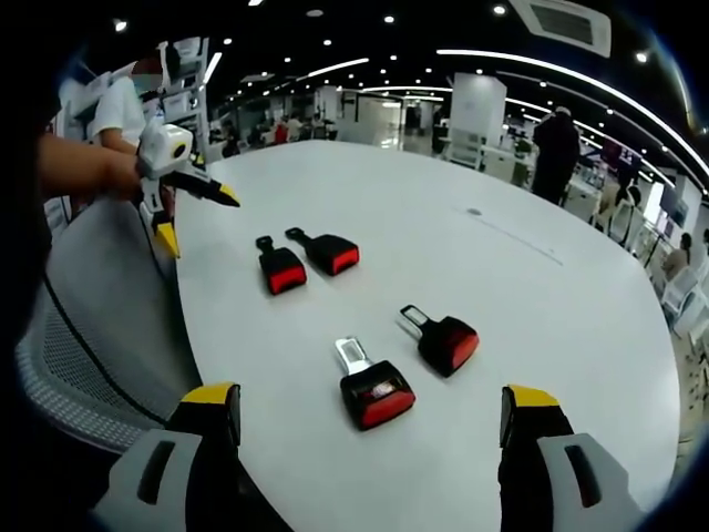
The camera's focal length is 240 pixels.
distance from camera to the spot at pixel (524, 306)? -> About 11 inches
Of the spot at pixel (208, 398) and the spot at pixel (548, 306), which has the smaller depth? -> The spot at pixel (208, 398)
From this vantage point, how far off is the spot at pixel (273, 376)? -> About 8 inches
